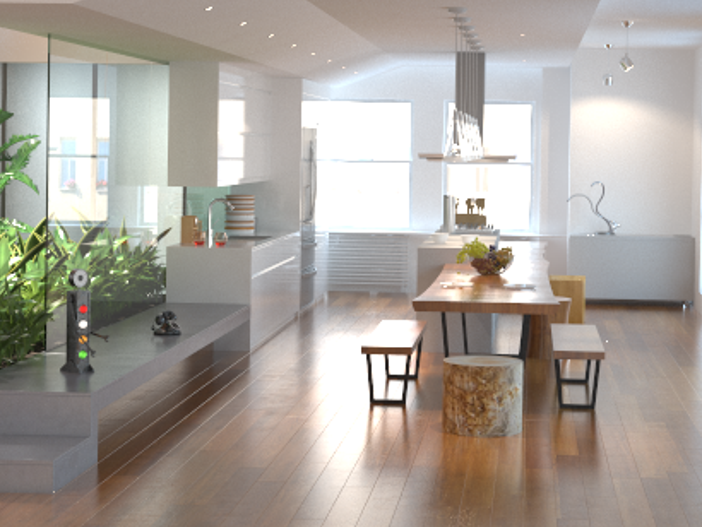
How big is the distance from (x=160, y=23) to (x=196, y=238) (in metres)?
3.97

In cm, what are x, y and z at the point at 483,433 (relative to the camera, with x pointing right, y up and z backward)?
(75, -96, -858)

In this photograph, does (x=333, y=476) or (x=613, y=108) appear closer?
(x=333, y=476)

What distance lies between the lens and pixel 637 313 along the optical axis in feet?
49.3

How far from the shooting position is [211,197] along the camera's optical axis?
13.7 metres

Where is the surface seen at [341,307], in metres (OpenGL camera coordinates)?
(-0.09, -0.43, -15.38)

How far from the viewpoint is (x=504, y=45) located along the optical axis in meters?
13.1

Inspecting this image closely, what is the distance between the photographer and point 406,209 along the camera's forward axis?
55.9ft

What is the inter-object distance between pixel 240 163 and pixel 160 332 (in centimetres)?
317

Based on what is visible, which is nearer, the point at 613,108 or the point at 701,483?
the point at 701,483

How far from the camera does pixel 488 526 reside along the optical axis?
21.6 ft

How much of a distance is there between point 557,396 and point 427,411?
1076 mm

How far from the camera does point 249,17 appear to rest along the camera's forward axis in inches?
367

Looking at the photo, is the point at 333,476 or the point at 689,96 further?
the point at 689,96

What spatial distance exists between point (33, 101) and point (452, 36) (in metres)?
3.55

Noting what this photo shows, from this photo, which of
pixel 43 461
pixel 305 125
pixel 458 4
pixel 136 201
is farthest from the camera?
pixel 305 125

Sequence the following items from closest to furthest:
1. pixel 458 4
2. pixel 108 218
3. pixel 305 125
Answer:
pixel 458 4 → pixel 108 218 → pixel 305 125

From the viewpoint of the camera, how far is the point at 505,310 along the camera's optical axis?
909 cm

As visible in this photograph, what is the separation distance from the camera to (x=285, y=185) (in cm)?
1445

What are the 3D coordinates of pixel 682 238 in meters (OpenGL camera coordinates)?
(3.45, 0.26, -15.65)

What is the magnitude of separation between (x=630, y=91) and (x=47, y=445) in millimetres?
9967

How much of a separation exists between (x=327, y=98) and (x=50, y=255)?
7316 mm

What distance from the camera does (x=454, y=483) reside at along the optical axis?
24.3 ft
